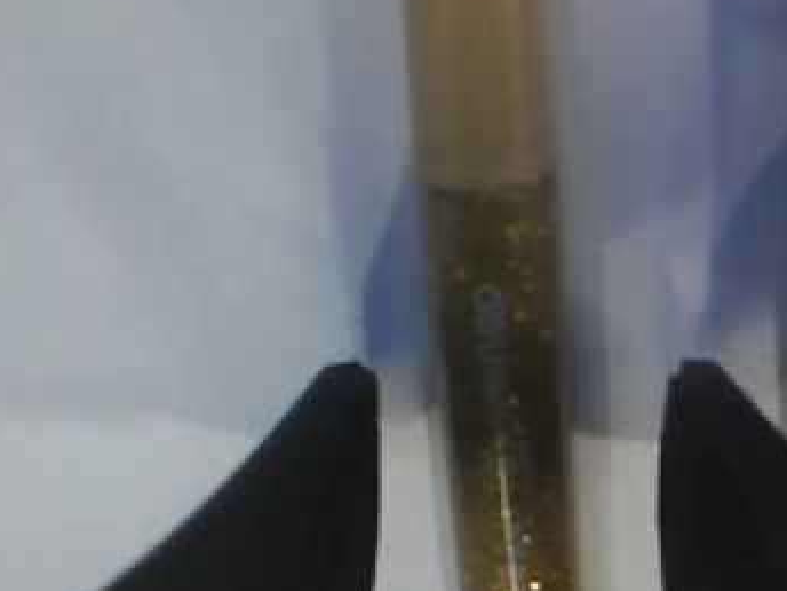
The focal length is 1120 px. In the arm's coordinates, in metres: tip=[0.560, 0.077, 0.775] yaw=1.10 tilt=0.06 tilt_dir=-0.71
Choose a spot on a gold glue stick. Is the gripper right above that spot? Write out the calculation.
Gold glue stick: at (490, 319)
Going straight down, the gripper lands at: (523, 442)
Gap right in the image ≈ -0.003 m
Gap up in the image ≈ 0.017 m
Image right, in the arm's axes = (cos(yaw), sin(yaw)) = (cos(1.10), sin(1.10)) = (0.454, 0.891)
Image up, in the arm's axes = (-sin(yaw), cos(yaw)) = (-0.891, 0.454)
Move = gap right × image right + gap up × image up = -0.003 × (0.454, 0.891) + 0.017 × (-0.891, 0.454) = (-0.017, 0.005) m
New position = tip + move = (0.560, 0.077) + (-0.017, 0.005) = (0.543, 0.082) m
Distance to move = √((-0.017)² + 0.005²) = 0.018 m
Lined up (within 0.02 m)? 0.018 < 0.02, so yes
